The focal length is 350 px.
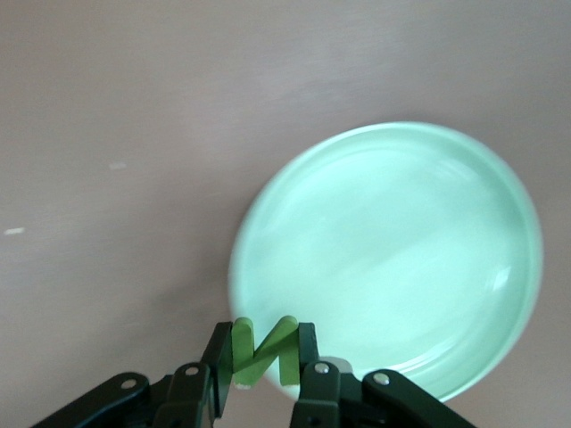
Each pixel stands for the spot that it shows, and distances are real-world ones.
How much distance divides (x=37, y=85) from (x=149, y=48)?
7.2cm

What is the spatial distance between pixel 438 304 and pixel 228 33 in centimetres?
23.0

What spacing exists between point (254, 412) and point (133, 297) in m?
0.12

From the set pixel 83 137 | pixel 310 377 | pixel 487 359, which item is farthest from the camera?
pixel 487 359

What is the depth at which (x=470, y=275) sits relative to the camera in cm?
24.2

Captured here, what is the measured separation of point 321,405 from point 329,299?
0.502 feet

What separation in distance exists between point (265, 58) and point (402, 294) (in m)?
0.18

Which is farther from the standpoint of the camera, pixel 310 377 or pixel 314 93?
pixel 314 93

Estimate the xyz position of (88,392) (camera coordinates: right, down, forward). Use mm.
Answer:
(-61, 54, 104)

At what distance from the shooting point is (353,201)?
0.757 ft

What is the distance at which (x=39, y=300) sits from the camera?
233 mm

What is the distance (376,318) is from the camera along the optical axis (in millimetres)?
247

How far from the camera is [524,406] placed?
10.79 inches

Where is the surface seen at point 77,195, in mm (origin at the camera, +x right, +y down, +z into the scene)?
(-136, -13, 221)

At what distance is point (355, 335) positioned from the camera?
0.25 meters

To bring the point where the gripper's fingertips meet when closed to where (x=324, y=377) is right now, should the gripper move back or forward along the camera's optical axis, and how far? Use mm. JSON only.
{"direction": "back", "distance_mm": 52}

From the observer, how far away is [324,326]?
24.5cm

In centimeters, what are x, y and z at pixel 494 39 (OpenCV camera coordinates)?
(13.3, -11.3, 22.0)

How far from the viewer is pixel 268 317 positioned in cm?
23.5

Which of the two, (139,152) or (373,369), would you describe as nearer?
(139,152)

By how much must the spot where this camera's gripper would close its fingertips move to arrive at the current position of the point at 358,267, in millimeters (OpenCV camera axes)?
(60, -24, 76)

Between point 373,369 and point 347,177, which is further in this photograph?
point 373,369

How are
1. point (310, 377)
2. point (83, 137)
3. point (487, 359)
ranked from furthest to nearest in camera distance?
point (487, 359)
point (83, 137)
point (310, 377)

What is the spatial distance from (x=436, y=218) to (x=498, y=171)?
1.87 inches

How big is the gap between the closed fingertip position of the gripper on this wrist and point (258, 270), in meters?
0.07

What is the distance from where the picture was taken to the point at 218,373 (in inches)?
4.87

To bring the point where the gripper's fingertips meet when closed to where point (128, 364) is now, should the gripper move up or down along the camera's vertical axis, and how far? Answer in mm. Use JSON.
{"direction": "down", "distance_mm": 47}
